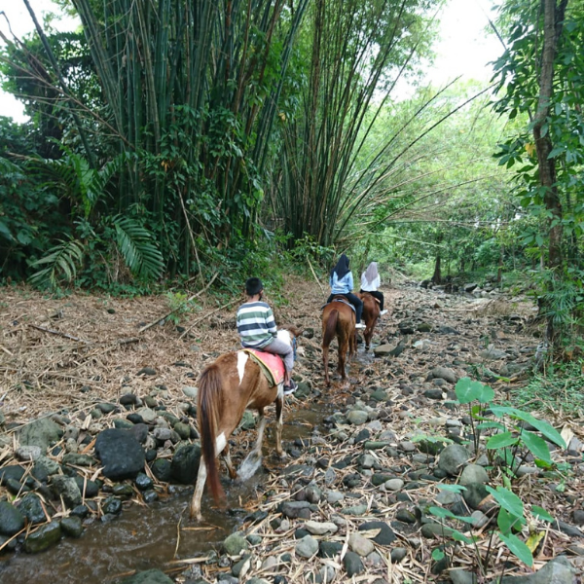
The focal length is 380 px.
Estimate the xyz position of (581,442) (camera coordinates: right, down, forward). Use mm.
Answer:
(1775, 922, 2332)

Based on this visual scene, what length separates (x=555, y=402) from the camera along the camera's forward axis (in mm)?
2807

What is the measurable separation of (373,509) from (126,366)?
2.43 metres

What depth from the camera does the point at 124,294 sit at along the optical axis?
4523mm

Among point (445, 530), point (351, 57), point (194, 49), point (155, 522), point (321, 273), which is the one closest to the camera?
point (445, 530)

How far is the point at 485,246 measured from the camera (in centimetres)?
1238

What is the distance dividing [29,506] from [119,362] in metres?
1.54

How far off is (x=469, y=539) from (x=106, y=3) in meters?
5.79

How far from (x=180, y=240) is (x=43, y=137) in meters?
2.63

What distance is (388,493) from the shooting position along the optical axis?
85.2 inches

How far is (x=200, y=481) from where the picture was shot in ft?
7.23

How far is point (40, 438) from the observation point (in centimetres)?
241

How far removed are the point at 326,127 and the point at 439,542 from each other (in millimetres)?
7323

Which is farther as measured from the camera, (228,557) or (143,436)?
(143,436)

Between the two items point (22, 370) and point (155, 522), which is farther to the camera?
point (22, 370)

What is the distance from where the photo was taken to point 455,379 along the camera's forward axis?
401 centimetres

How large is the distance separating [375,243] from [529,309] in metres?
3.82

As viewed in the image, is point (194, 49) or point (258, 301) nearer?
point (258, 301)

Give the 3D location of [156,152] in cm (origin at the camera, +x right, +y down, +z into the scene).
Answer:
(-167, -172, 468)

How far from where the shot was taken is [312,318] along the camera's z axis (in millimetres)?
6352

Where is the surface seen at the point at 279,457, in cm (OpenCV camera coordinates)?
(-9, 127, 292)

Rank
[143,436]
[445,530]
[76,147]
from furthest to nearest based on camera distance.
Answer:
[76,147]
[143,436]
[445,530]

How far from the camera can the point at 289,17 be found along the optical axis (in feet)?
21.0
